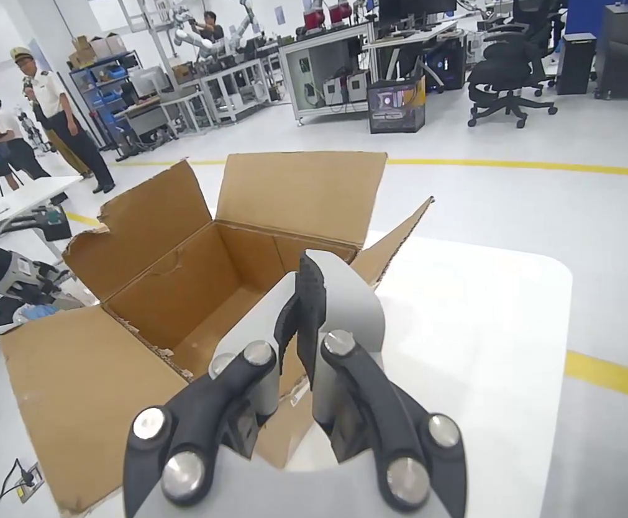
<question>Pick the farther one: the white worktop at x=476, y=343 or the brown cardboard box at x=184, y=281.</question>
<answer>The brown cardboard box</answer>
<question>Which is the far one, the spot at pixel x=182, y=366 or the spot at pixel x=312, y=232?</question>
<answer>The spot at pixel x=182, y=366</answer>
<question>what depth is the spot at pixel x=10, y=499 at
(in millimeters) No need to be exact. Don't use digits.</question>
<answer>Nine hundred thirteen millimetres</answer>
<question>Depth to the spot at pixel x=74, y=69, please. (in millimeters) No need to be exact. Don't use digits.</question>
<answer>Three thousand five hundred eighty-five millimetres</answer>
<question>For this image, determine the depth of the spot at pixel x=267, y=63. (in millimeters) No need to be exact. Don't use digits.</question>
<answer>Five thousand two hundred eighty-two millimetres</answer>
